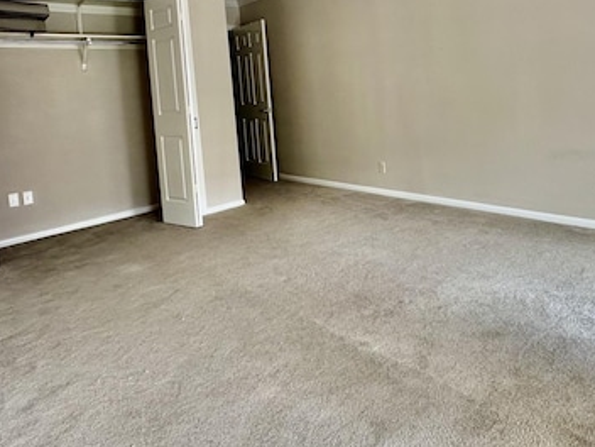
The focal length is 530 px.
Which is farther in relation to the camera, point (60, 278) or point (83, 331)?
point (60, 278)

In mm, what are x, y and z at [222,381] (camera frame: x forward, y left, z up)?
(2186, 289, -626)

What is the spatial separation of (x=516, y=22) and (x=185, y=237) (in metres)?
3.21

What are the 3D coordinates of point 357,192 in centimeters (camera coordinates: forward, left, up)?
(587, -69, 35)

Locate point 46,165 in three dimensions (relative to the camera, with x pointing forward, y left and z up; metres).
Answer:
(5.04, 2.23, 0.54)

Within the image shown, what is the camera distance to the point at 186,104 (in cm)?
476

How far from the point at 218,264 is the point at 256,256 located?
28cm

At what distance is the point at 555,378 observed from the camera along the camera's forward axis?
193 centimetres

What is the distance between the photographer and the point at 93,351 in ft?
8.51

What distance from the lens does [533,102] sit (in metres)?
3.95

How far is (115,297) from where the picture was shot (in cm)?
330

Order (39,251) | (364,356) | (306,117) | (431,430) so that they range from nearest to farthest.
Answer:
(431,430), (364,356), (39,251), (306,117)

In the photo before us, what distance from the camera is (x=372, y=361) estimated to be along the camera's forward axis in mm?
2218

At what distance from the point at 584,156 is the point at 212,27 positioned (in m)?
3.67

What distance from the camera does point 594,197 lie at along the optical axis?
3718 mm

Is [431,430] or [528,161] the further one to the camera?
[528,161]

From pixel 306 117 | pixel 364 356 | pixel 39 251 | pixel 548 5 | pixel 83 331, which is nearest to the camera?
pixel 364 356

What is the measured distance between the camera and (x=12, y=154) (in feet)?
16.0

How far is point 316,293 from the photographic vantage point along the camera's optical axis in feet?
9.99

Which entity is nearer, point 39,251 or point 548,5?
point 548,5

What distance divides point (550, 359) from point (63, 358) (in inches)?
83.8

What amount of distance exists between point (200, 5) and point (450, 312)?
4024 millimetres

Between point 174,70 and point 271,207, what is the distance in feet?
5.30
